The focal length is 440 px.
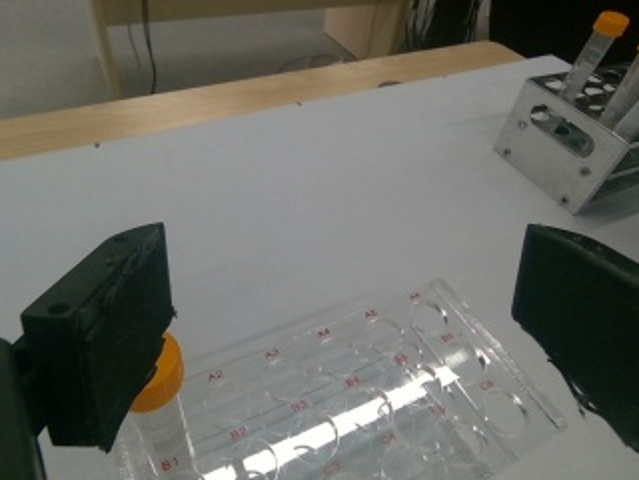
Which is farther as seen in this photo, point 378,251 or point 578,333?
point 378,251

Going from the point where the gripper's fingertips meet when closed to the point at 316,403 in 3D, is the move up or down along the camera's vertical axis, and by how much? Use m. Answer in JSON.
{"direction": "down", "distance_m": 0.060}

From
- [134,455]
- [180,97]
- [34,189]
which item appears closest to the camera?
[134,455]

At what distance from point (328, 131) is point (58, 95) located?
1638 mm

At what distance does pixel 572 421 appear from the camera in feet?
0.81

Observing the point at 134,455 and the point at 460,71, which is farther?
the point at 460,71

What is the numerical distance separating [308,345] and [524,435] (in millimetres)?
88

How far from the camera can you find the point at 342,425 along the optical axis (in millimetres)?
161

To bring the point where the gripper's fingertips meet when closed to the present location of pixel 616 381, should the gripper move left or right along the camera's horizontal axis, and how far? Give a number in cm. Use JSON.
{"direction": "right", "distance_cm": 4.7}

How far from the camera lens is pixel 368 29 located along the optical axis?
1.99 meters

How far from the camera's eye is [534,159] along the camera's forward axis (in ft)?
1.29

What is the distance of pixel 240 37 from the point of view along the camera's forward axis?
85.58 inches

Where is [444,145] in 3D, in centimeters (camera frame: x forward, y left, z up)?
(42.7, -12.1, 9.2)

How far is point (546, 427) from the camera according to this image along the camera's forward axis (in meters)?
0.17

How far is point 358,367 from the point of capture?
0.18 metres

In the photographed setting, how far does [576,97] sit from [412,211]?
169mm

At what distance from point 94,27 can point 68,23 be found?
94.1 centimetres

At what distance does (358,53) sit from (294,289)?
207.6 cm

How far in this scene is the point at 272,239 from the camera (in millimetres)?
315

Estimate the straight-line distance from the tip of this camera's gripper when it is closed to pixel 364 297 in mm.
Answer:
182

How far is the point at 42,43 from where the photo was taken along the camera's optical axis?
6.229ft

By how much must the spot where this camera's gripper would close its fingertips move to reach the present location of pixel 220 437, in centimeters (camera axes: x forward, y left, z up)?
(3.8, 3.9, -6.7)

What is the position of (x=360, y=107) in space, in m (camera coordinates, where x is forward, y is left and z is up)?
(0.459, -0.043, 0.140)

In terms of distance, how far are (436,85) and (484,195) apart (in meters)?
0.20

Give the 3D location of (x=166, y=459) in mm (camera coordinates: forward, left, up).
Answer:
(142, 51, -73)

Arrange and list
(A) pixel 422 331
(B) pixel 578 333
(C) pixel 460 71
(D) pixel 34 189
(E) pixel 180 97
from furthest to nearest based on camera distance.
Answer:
(C) pixel 460 71, (E) pixel 180 97, (D) pixel 34 189, (A) pixel 422 331, (B) pixel 578 333

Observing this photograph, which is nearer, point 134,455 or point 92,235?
point 134,455
